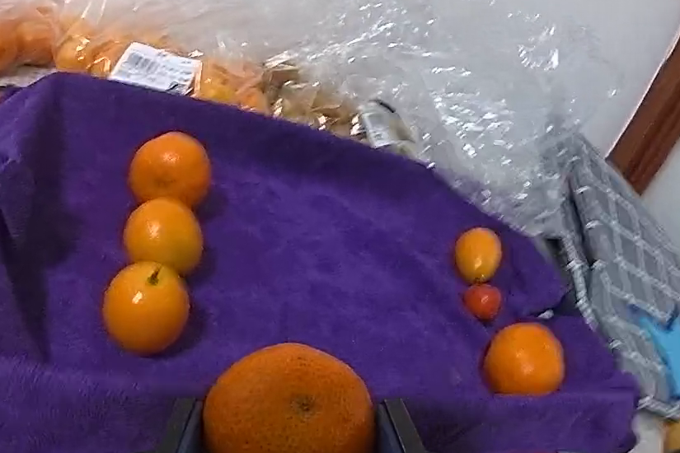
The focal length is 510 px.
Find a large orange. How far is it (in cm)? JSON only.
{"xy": [288, 425], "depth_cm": 10.4}
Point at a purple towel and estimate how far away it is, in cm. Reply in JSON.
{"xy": [297, 245], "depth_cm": 27.4}
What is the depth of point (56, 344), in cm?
17.1
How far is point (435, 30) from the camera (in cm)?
35.9
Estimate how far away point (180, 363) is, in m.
0.188
